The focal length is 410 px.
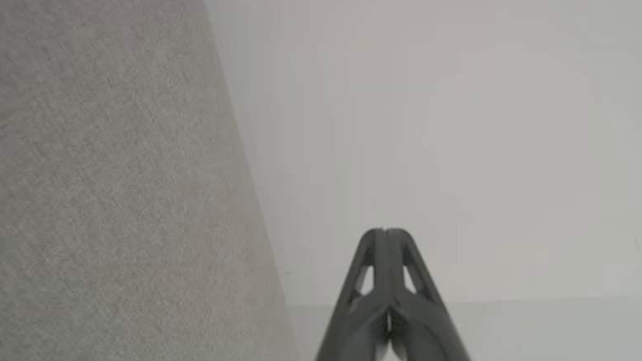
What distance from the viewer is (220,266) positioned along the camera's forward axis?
1.156 feet

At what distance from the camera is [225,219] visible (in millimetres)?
369

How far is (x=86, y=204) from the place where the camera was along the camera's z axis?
21.2 centimetres

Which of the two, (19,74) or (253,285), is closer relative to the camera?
(19,74)

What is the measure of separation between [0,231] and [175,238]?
0.393 feet

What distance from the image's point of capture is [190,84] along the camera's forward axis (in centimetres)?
32.3

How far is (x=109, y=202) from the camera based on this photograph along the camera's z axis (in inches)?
8.93

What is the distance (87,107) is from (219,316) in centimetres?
19.7

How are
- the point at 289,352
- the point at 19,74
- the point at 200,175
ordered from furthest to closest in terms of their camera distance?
the point at 289,352 → the point at 200,175 → the point at 19,74

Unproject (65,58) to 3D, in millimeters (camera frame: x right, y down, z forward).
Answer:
(-115, -56, 202)

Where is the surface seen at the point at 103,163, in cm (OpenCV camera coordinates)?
(-10.9, -0.9, 22.3)

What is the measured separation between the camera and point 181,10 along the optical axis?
1.039 ft

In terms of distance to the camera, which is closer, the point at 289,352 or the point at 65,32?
the point at 65,32

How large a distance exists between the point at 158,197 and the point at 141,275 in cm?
4.8

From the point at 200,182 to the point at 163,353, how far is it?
121mm

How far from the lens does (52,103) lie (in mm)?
194

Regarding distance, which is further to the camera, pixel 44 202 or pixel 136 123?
pixel 136 123

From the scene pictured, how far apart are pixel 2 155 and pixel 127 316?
10.7 centimetres

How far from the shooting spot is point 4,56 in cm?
17.2

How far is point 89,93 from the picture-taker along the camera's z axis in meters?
0.216

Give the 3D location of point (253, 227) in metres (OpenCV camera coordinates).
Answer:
(-0.069, 0.048, 0.439)

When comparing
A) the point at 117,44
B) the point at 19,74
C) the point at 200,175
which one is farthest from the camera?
the point at 200,175

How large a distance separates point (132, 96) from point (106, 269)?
0.097 m
